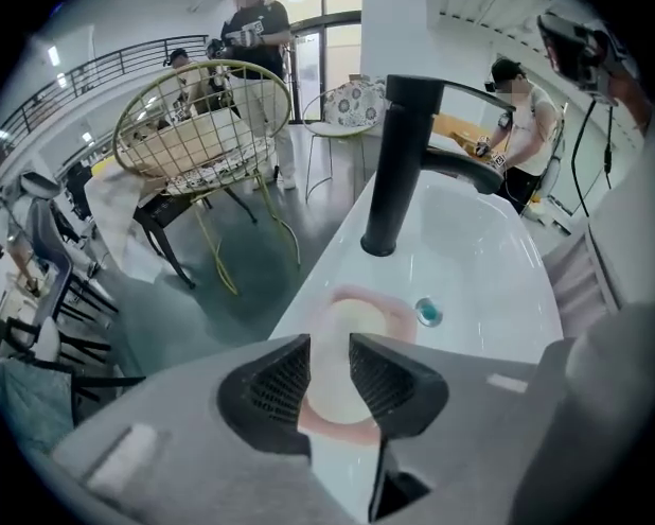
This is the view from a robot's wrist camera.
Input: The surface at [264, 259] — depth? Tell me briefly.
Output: Approximately 80.5 cm.
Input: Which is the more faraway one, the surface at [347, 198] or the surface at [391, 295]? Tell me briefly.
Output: That's the surface at [347, 198].
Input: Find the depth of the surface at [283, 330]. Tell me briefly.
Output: It's roughly 13.7 cm from the lens.
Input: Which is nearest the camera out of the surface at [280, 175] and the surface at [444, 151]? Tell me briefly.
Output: The surface at [444, 151] is the nearer one.
